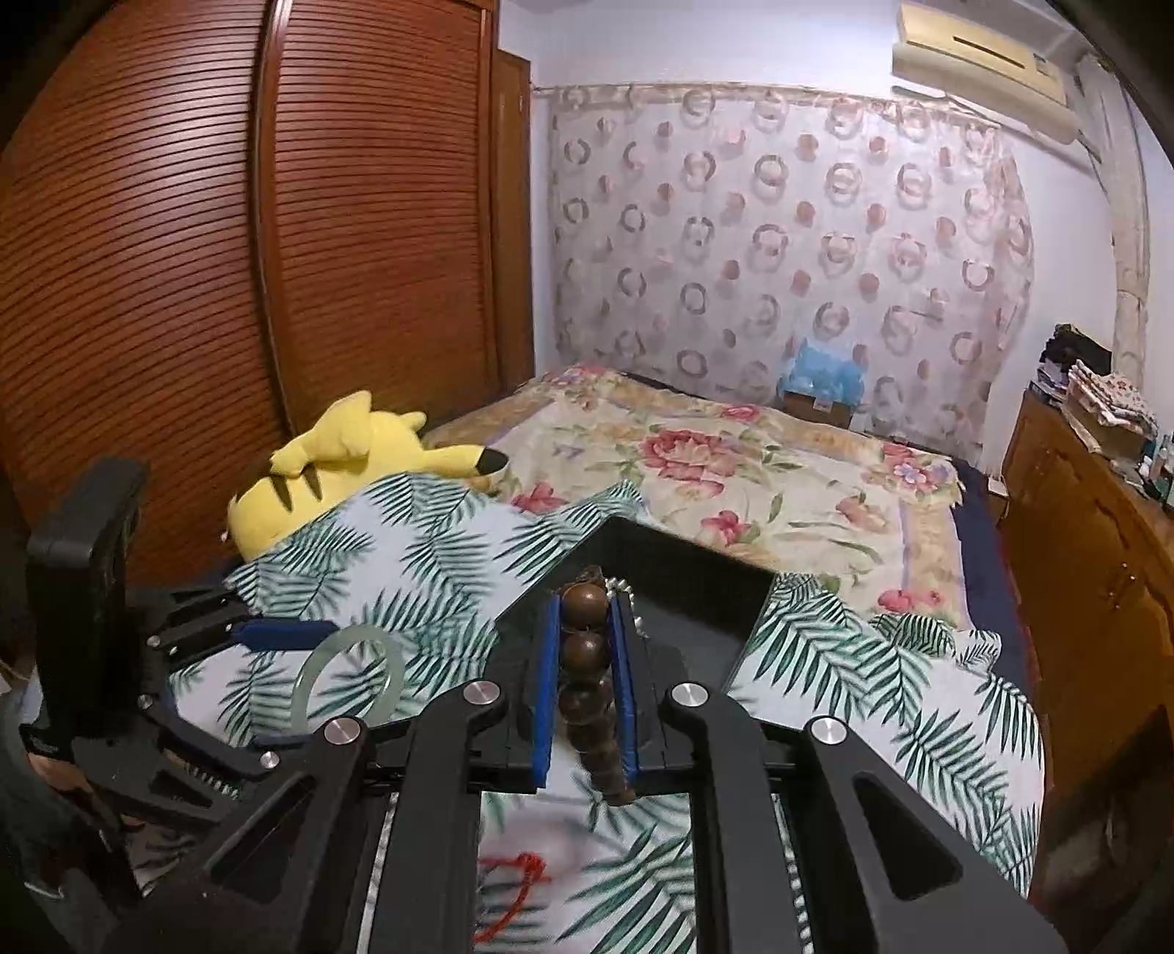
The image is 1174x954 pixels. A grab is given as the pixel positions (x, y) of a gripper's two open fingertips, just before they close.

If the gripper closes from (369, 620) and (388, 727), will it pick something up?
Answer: Yes

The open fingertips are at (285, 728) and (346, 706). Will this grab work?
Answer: No

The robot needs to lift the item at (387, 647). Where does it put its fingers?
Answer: [[340, 674], [426, 658]]

